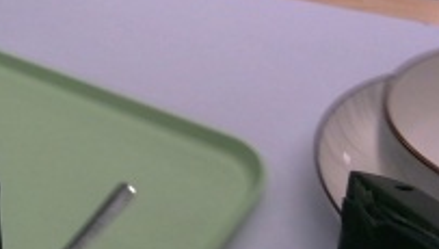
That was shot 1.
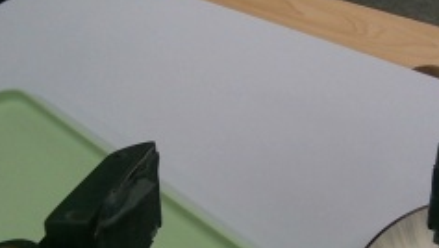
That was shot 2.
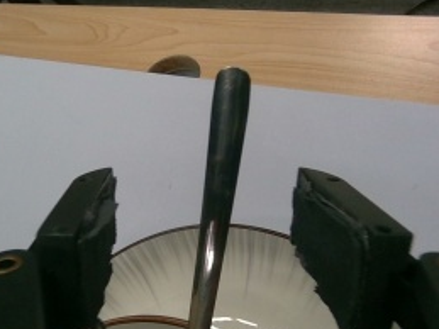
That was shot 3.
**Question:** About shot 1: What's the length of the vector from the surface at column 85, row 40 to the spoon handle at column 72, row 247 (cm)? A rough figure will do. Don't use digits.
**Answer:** twenty-four centimetres

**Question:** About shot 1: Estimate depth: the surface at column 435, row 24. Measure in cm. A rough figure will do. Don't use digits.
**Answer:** forty-eight centimetres

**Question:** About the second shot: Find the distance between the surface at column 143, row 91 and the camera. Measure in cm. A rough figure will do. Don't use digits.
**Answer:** forty-one centimetres

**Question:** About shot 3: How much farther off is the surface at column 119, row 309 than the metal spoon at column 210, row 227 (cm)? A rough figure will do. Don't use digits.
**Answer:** eight centimetres

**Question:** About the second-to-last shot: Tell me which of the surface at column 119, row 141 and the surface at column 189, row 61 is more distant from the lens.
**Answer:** the surface at column 189, row 61

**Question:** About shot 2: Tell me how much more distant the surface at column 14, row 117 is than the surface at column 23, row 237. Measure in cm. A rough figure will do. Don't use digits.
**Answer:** ten centimetres

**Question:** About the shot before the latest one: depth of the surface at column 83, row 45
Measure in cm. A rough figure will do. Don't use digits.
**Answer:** forty-nine centimetres

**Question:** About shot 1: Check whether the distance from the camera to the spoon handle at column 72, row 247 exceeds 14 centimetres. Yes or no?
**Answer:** yes

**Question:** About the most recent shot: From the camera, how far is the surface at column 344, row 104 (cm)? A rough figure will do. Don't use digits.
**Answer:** twenty-four centimetres

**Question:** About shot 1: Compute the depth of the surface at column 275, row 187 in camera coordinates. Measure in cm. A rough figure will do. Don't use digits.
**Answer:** twenty-nine centimetres

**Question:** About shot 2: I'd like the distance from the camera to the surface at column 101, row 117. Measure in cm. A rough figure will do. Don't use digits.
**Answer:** forty centimetres

